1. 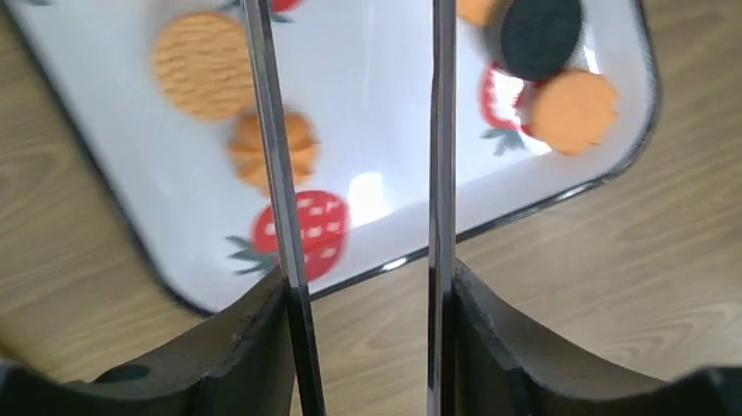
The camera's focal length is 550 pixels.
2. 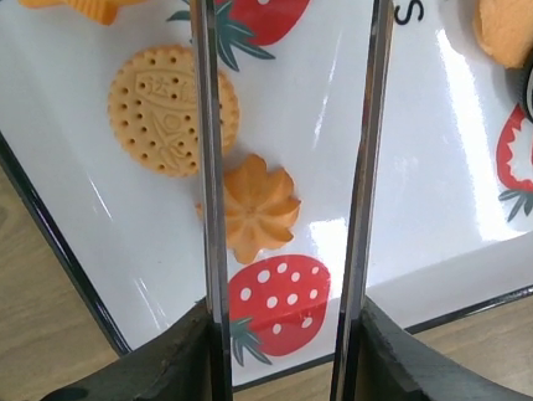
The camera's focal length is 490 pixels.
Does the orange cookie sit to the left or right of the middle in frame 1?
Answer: Left.
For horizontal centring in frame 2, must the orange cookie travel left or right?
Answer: Right.
